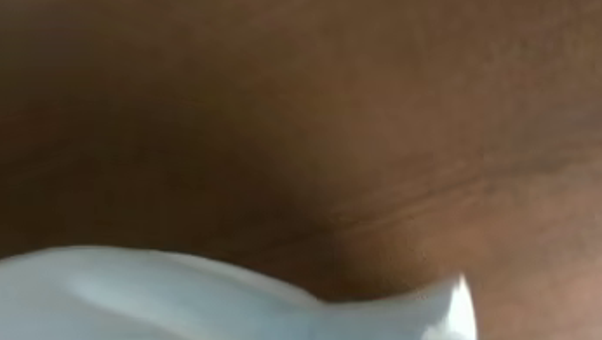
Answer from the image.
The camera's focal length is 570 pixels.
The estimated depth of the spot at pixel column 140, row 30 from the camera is 0.462 m.
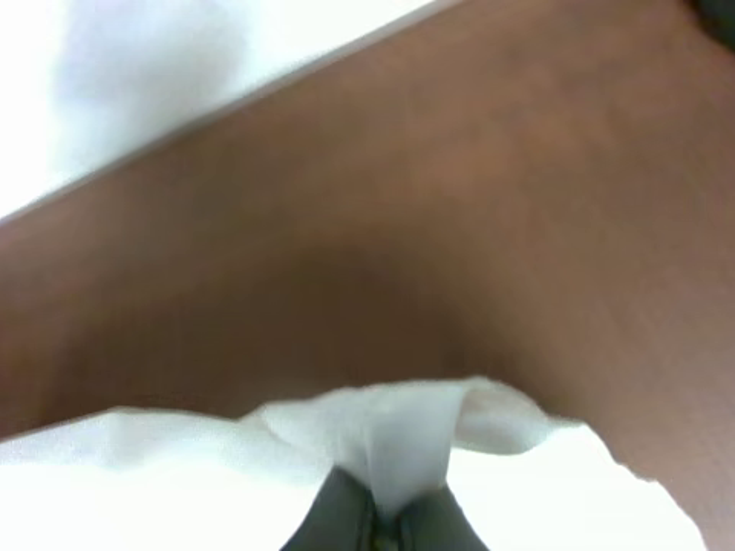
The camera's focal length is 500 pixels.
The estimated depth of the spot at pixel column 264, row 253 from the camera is 0.415 m.
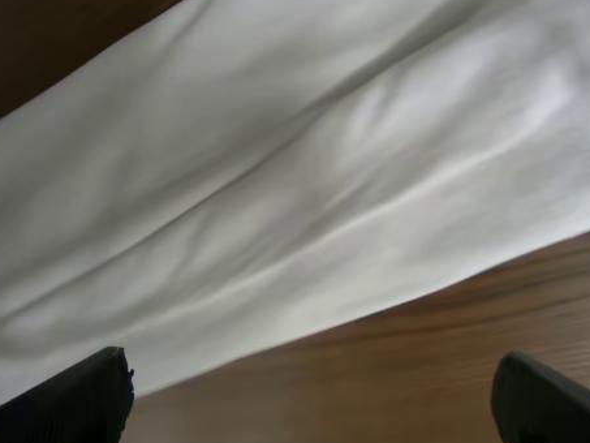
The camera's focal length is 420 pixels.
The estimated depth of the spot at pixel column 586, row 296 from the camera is 0.168 m.
